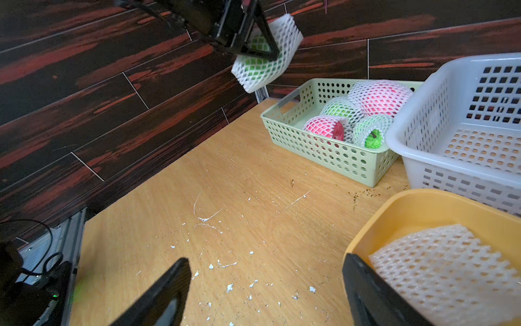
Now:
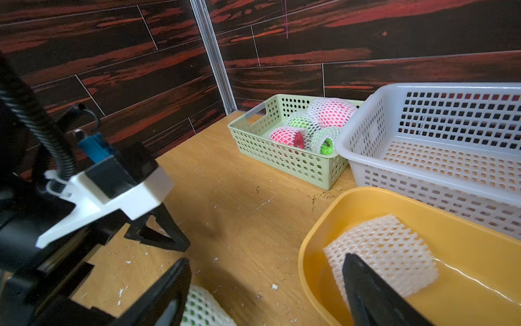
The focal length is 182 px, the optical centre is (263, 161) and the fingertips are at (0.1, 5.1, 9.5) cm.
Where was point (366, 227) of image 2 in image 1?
[425, 237]
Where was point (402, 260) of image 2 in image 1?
[476, 284]
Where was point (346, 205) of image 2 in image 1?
[399, 209]
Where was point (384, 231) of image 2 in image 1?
[451, 245]
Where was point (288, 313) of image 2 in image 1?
[328, 319]
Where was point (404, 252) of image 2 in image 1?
[481, 275]
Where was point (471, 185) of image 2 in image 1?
out of view
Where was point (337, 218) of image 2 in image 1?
[387, 223]
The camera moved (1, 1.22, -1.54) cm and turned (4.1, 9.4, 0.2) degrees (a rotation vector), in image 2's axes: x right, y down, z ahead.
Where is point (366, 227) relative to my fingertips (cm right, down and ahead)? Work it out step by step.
In image 1: (425, 237)
Lens distortion: small
Corrected for the turn = (425, 237) rotated by (-4.1, -9.4, -0.2) degrees = (382, 242)
Shift in x = 382 − 366 = 16 px
Pixels from centre = 382 − 263 = 119 px
Depth = (focal length × move right − pixels from centre × move ahead) ÷ shift = (182 × 1 − 119 × (-1.54)) ÷ 16 = (182 − (-183.26)) ÷ 16 = 365.26 ÷ 16 = 22.8 cm
Right of the camera ≈ 12.8 cm
Down from the camera ≈ 7.7 cm
Offset = (right, down, depth) − fingertips = (12.8, 7.7, 22.8) − (0.1, 5.1, 9.5) = (12.7, 2.6, 13.3) cm
Between the fingers? no
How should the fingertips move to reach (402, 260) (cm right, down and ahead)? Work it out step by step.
In image 1: (476, 284)
Lens distortion: small
Corrected for the turn = (476, 284) rotated by (-4.1, -9.4, -0.2) degrees = (424, 282)
Shift in x = 424 − 402 = 22 px
Pixels from centre = 424 − 263 = 161 px
Depth = (focal length × move right − pixels from centre × move ahead) ÷ shift = (182 × 1 − 161 × (-1.54)) ÷ 22 = (182 − (-247.94)) ÷ 22 = 429.94 ÷ 22 = 19.5 cm
Right of the camera ≈ 14.8 cm
Down from the camera ≈ 9.9 cm
Offset = (right, down, depth) − fingertips = (14.8, 9.9, 19.5) − (0.1, 5.1, 9.5) = (14.7, 4.8, 10.0) cm
Between the fingers? no
